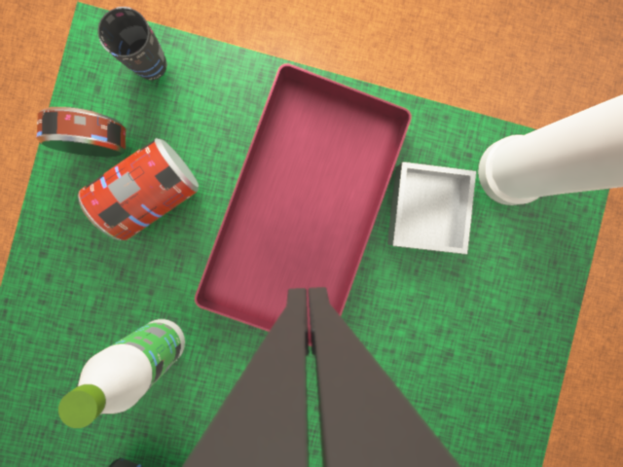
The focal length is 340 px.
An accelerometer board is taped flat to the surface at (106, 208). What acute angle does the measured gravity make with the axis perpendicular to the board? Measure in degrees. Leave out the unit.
12
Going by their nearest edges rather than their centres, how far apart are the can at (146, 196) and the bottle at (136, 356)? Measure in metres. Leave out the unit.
0.11
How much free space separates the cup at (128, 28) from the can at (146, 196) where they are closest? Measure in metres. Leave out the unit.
0.08
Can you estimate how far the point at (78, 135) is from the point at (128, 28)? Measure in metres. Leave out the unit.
0.15
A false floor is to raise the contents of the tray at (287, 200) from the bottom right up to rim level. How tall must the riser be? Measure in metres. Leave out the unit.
0.03
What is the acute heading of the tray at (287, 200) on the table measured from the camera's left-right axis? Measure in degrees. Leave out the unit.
70
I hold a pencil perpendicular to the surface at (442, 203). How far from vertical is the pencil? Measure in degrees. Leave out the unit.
0
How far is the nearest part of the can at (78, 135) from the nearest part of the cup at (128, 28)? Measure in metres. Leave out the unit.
0.06
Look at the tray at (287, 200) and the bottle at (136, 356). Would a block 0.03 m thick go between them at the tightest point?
yep
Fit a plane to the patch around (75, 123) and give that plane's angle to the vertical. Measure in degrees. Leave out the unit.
69
